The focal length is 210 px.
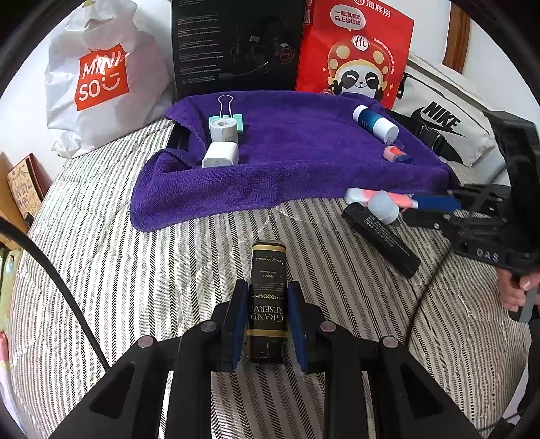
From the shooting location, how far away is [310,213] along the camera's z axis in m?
0.167

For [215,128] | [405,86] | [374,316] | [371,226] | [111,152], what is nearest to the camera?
[374,316]

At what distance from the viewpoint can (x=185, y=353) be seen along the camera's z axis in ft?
0.198

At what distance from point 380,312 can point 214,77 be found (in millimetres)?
375

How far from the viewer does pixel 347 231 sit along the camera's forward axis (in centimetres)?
15.9

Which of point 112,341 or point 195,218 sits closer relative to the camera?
point 112,341

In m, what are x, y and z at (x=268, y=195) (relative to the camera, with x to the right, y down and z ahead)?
(0.001, -0.030, 0.156)

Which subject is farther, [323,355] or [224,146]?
[224,146]

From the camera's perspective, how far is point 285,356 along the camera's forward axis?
0.100 metres

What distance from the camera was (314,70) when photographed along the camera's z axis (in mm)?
263

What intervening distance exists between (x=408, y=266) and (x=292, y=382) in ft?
0.387

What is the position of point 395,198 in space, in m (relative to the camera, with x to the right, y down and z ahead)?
(0.124, -0.035, 0.170)

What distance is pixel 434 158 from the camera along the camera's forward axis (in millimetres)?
201

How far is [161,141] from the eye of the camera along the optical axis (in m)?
0.232

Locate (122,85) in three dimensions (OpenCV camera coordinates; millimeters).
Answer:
(-190, -196, 168)

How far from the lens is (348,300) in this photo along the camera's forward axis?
0.412 ft

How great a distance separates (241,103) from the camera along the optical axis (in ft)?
0.854

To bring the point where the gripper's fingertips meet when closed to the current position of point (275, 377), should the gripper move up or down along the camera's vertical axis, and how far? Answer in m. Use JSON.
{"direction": "down", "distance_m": 0.045}

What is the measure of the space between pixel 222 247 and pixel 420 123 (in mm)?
442

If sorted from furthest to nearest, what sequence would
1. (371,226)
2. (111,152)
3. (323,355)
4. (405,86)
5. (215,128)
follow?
(405,86) → (111,152) → (215,128) → (371,226) → (323,355)

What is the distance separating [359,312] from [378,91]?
1.388 feet

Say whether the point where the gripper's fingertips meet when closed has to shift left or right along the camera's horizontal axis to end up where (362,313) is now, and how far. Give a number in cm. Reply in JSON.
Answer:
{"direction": "right", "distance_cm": 6.4}

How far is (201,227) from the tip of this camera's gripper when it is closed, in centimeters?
6.8

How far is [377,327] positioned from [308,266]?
0.064 metres

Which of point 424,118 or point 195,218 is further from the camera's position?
point 424,118

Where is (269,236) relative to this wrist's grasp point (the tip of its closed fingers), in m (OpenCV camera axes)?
(0.002, -0.033, 0.022)

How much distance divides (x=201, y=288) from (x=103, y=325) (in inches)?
3.16
